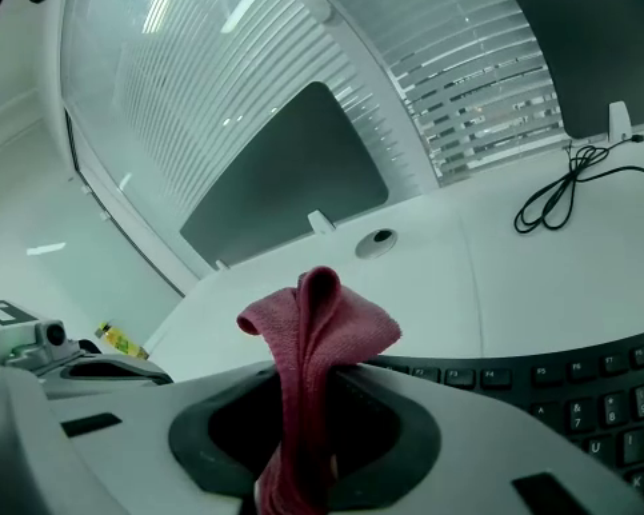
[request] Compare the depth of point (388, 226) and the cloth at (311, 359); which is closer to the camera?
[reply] The cloth at (311, 359) is nearer.
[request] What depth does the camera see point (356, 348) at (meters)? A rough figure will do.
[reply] Looks like 0.10 meters.
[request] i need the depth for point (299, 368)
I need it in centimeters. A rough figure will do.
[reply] Looks like 9 centimeters.
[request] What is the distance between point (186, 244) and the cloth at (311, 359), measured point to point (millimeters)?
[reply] 1029 millimeters or so.
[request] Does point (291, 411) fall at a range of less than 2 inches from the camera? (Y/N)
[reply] N.
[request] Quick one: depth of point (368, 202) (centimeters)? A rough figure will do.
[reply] About 37 centimeters from the camera.
